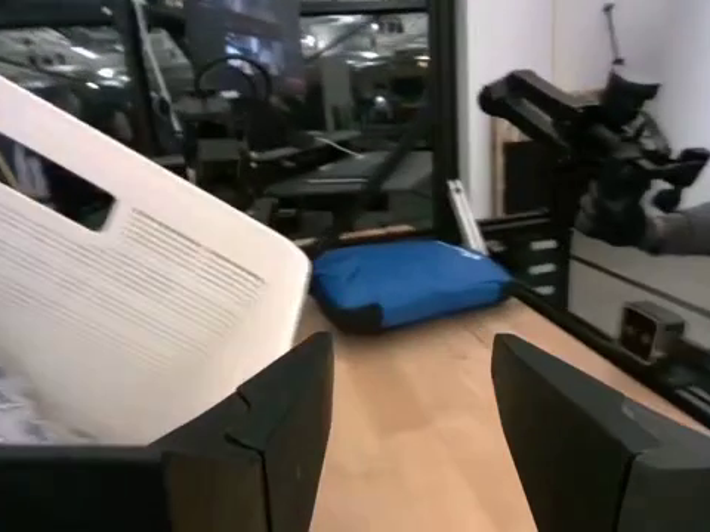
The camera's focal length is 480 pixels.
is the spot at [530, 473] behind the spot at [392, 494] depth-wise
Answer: no
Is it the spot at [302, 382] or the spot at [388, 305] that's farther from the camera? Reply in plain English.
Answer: I think the spot at [388, 305].
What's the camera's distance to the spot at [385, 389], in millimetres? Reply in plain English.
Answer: That's 411mm.
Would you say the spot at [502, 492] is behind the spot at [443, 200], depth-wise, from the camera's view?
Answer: no
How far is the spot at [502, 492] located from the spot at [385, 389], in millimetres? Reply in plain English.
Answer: Around 137mm, point to point.
